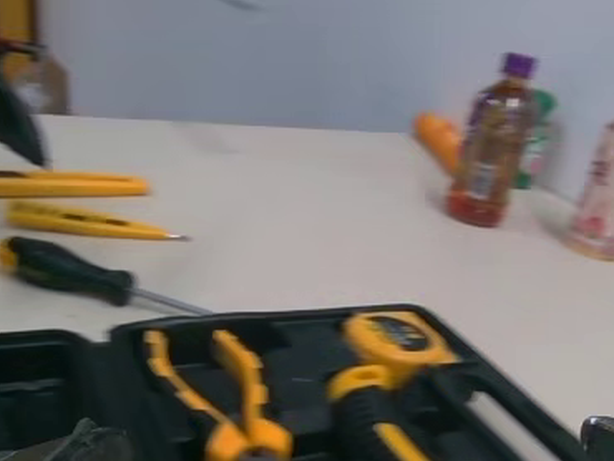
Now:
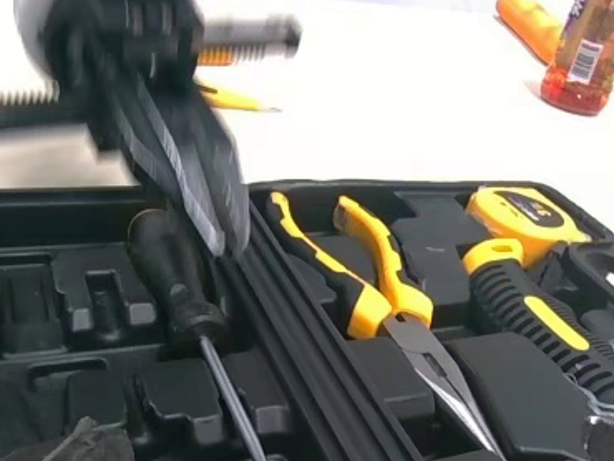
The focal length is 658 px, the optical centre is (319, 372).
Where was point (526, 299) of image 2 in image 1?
[381, 426]
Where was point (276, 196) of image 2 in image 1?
[150, 334]
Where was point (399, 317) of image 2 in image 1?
[253, 451]
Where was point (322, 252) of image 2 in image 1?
[187, 389]
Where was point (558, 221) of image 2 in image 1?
[426, 344]
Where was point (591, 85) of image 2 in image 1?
[488, 200]
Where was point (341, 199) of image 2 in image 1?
[214, 334]
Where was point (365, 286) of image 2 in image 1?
[222, 421]
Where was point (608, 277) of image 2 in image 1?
[470, 397]
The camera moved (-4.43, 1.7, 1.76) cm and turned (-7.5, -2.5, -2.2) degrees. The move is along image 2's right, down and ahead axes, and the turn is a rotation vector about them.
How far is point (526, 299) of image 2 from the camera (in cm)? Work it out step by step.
Match in image 1: (381, 426)
Lens distortion: small
With the camera's turn undone = (381, 426) rotated by (7.5, 2.5, 2.2) degrees = (409, 343)
Disparity in x = 409 - 526 = -117 px
Pixels from centre = 409 - 319 = 90 px
Depth = (focal length × move right - pixels from centre × move ahead) / disparity = (658 × (-4.43) - 90 × 1.76) / (-117) = (-2914.94 - 158.4) / (-117) = -3073.34 / (-117) = 26.3 cm
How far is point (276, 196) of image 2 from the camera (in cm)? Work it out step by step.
Match in image 1: (150, 334)
Lens distortion: small
With the camera's turn undone = (150, 334) rotated by (7.5, 2.5, 2.2) degrees = (181, 241)
Disparity in x = 181 - 276 = -95 px
Pixels from centre = 181 - 319 = -138 px
Depth = (focal length × move right - pixels from centre × move ahead) / disparity = (658 × (-4.43) - (-138) × 1.76) / (-95) = (-2914.94 - (-242.88)) / (-95) = -2672.06 / (-95) = 28.1 cm
